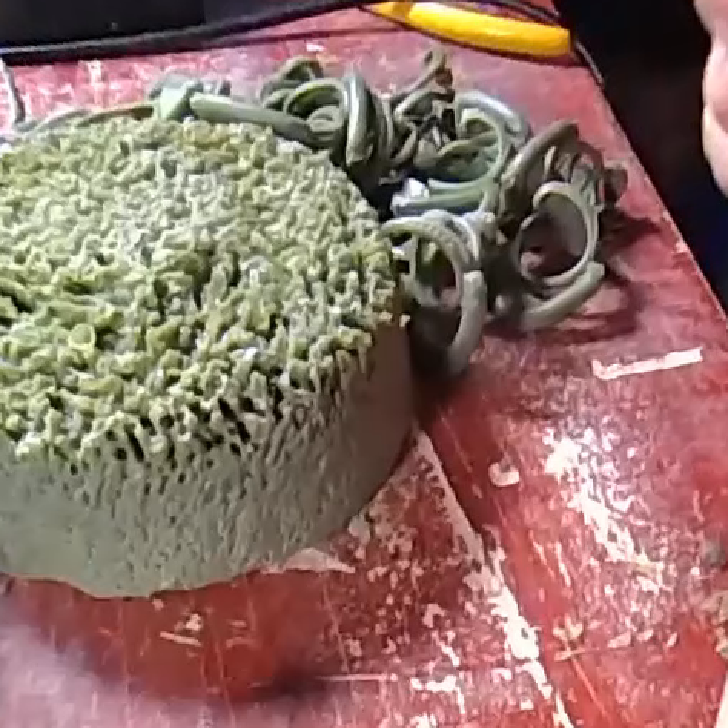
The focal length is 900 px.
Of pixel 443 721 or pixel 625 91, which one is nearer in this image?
pixel 443 721

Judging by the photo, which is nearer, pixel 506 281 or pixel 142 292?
pixel 142 292

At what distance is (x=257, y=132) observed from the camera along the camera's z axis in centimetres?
21.6

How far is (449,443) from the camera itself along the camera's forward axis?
20.7 centimetres

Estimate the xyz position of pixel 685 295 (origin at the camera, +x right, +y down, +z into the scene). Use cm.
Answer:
(8.7, -1.8, 24.2)

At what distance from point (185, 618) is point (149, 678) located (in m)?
0.01

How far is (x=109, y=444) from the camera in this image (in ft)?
0.52

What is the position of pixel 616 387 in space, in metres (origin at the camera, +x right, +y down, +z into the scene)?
(0.062, 0.006, 0.219)

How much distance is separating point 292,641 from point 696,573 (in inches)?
3.31

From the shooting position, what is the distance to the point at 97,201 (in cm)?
19.5

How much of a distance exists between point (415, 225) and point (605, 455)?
68mm

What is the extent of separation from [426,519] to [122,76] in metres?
0.20

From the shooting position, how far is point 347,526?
7.49 inches

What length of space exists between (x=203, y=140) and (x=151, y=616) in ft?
0.35

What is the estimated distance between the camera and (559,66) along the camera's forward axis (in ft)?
1.07

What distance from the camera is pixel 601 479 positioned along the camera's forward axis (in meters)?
0.20

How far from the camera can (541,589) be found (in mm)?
179

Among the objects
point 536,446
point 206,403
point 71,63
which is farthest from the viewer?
point 71,63

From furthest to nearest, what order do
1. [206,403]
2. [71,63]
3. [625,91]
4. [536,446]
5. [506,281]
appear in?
[625,91] → [71,63] → [506,281] → [536,446] → [206,403]

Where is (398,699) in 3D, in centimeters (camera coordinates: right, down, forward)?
(0.6, 6.3, 16.4)

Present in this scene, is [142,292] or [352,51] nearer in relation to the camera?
[142,292]

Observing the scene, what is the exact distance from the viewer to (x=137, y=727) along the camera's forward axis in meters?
0.16

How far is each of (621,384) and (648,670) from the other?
0.08m
